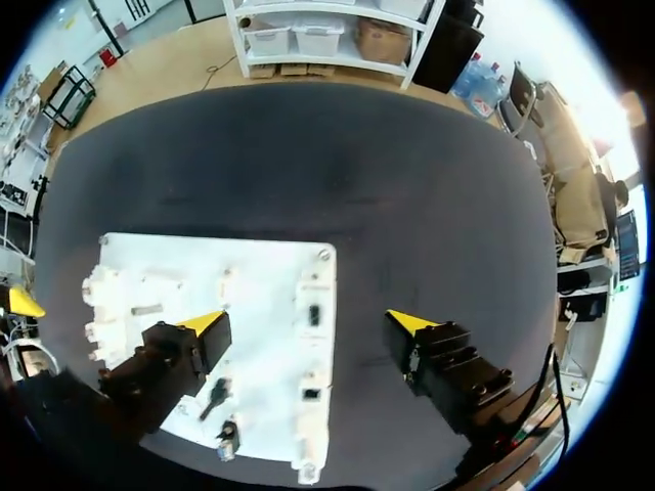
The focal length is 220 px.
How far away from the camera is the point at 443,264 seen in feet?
0.64

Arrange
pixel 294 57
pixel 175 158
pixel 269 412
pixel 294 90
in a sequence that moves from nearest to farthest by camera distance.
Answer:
pixel 269 412 < pixel 175 158 < pixel 294 90 < pixel 294 57

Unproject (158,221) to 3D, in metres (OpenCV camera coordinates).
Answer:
(-0.174, -0.020, 0.194)

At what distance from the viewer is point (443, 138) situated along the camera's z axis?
0.751 feet

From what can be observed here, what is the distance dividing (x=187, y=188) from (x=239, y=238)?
3.47 inches

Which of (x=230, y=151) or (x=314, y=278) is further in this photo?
(x=230, y=151)

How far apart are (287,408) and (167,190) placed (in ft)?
0.86

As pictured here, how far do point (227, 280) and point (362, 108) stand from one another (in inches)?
9.76

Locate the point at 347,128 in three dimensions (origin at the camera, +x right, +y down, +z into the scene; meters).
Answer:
(0.037, -0.127, 0.223)

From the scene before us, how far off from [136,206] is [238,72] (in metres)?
1.45

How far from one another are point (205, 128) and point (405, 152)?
244 millimetres

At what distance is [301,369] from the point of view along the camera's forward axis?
0.17 m

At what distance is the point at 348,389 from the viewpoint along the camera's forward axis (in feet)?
0.56

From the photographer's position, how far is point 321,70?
1062 millimetres

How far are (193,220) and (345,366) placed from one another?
0.21m

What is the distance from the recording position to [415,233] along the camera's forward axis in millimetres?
201

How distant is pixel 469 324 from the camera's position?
0.18m

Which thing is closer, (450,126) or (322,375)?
(322,375)

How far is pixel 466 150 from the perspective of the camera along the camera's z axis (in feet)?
0.75

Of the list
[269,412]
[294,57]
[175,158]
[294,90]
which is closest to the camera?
[269,412]

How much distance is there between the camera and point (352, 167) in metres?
0.21

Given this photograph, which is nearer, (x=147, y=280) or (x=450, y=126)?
(x=147, y=280)

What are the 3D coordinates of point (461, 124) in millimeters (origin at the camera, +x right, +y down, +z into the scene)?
(221, -174, 238)
